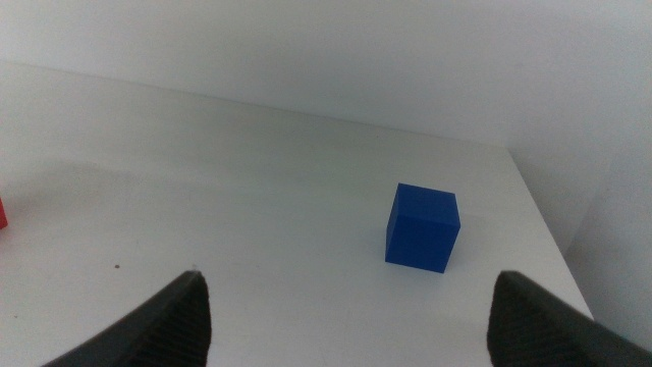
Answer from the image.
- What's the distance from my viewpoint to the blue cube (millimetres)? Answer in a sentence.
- It's about 359 mm away.
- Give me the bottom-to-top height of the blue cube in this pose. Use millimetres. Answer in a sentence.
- It's 52 mm tall.
